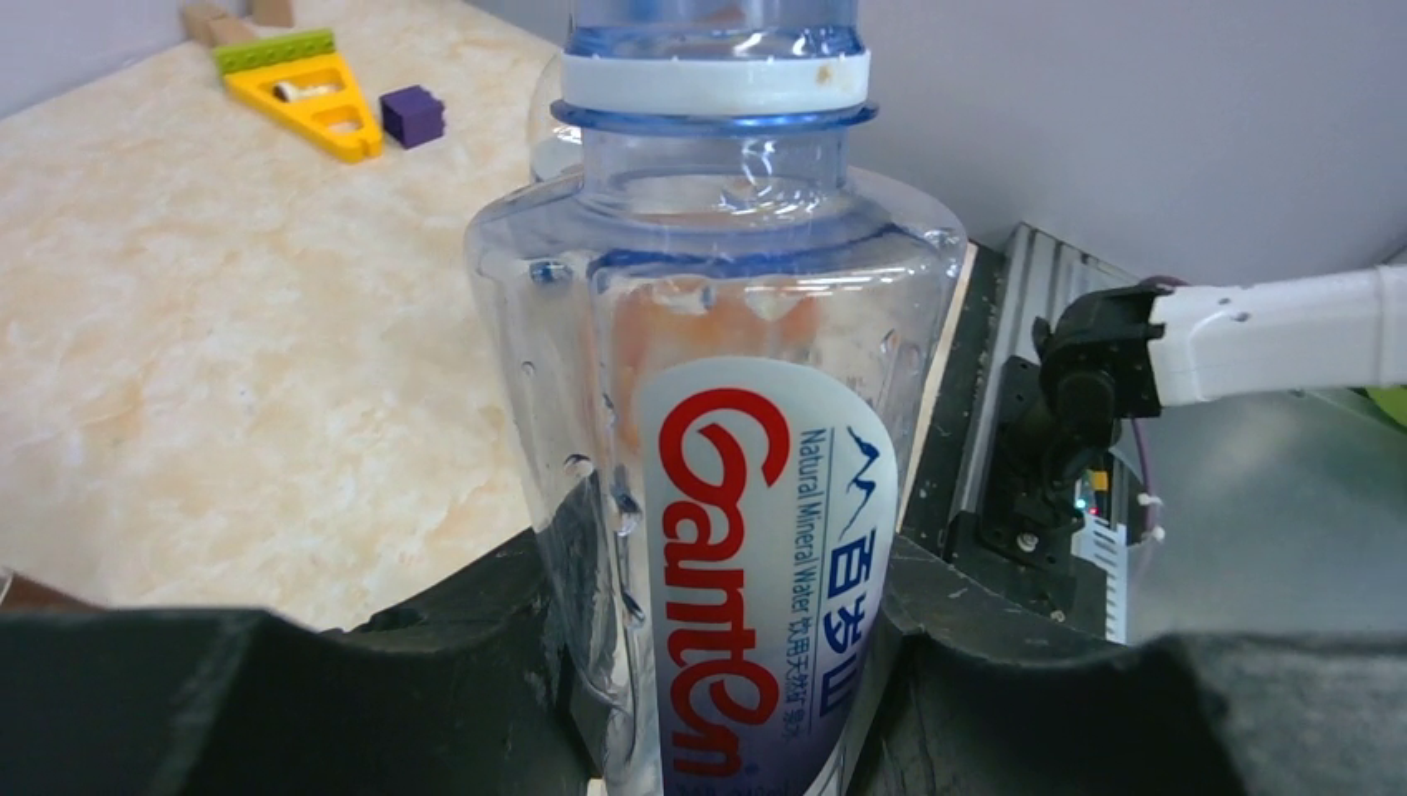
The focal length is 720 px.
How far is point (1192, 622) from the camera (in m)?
0.506
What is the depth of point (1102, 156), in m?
0.685
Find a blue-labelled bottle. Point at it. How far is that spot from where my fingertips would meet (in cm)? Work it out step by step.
Where the fingertips would meet: pixel (715, 491), depth ≈ 14.9 cm
Blue-labelled bottle: pixel (715, 277), depth ≈ 5.8 cm
Forward = object depth − fingertip depth = 5.8 − 14.9 = -9.1 cm
Right of the fingertips ≈ 0.0 cm
Down from the fingertips ≈ -2.9 cm
Distance = √(forward² + right² + down²) = √((-9.1)² + 0.0² + (-2.9)²) = 9.6 cm
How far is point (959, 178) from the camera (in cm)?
75.3
